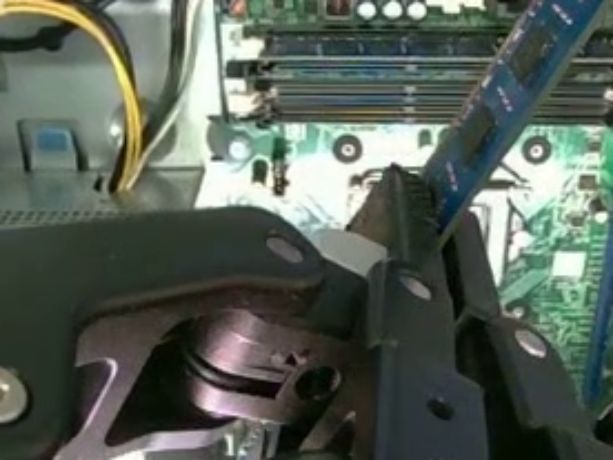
the spot at pixel 405,232 z-depth (m): 0.144
the spot at pixel 598,285/the spot at pixel 443,234 closer to camera: spot at pixel 443,234
the spot at pixel 72,370/the spot at pixel 194,132 closer to camera: spot at pixel 72,370
